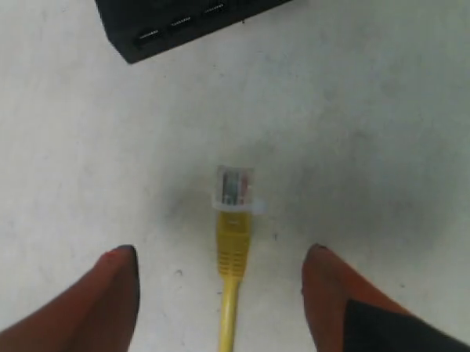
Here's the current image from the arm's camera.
(1) How far forward until the jaws are level with the black network box at <143, 29>?
a: 53 mm b: 38 mm
Solution: a
(2) Tell me the sideways offset of the black network box at <143, 29> relative to the end effector.
a: left: 30 mm b: right: 30 mm
Solution: a
(3) Vertical misalignment, gripper frame, to the black network box at <143, 29>: how much and which way?
a: up: 70 mm b: down: 70 mm
Solution: a
